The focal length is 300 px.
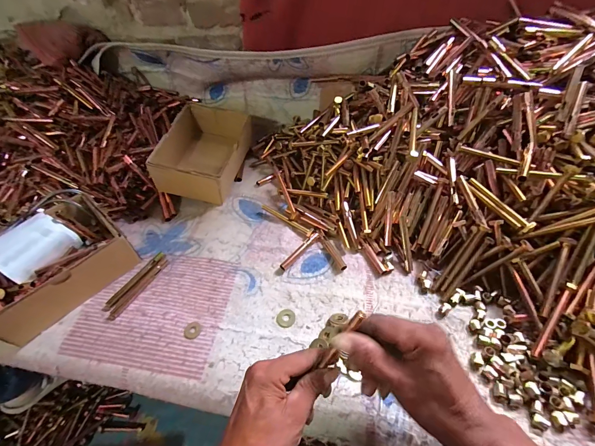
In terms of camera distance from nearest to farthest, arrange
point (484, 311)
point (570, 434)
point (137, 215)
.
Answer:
point (570, 434) < point (484, 311) < point (137, 215)

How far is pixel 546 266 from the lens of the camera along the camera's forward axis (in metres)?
0.398

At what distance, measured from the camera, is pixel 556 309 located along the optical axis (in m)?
0.359

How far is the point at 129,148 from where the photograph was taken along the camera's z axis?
1.911 feet

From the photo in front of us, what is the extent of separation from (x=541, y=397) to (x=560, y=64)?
1.495 feet

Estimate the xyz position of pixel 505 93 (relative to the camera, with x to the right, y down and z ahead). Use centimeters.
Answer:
(32.4, -20.2, 46.6)

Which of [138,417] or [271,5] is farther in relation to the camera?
[138,417]

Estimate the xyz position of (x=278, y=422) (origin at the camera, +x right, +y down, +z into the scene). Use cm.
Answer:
(-1.6, 16.2, 24.3)

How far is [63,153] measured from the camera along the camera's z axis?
1.881ft

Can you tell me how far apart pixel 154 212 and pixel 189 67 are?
1.225 ft

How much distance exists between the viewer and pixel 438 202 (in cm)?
45.5

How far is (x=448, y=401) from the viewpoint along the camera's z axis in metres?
0.227

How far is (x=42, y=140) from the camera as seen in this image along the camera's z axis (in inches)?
22.52

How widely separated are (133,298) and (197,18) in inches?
23.48

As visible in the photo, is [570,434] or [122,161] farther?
[122,161]

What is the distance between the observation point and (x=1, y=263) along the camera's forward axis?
0.387 meters

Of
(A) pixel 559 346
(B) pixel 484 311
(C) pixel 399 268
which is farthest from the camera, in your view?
(C) pixel 399 268

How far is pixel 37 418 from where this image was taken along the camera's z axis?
74.7 cm

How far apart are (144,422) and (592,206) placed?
3.330ft

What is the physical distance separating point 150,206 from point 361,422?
49.4 centimetres

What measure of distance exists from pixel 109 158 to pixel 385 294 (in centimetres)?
54.5

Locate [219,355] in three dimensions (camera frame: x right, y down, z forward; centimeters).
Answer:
(-9.8, 16.8, 37.8)

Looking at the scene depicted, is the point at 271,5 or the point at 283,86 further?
the point at 283,86
